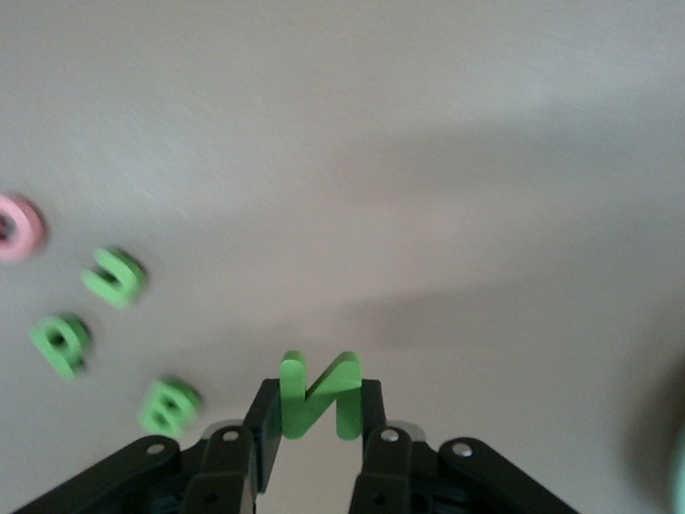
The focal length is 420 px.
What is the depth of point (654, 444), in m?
0.241
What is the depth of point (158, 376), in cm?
23.7
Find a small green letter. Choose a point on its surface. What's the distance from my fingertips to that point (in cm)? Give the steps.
Where the fingertips would meet: pixel (319, 418), depth ~ 16.4 cm
Small green letter: pixel (303, 406), depth ~ 14.9 cm
Ahead = object depth - fingertip depth = 14.9 - 16.4 = -1.5 cm
Right of the fingertips ~ -0.5 cm
Down from the fingertips ~ -1.0 cm
Straight-line distance = sqrt(ahead**2 + right**2 + down**2) = sqrt((-1.5)**2 + (-0.5)**2 + (-1.0)**2) = 1.9 cm
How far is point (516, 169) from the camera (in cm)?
20.7
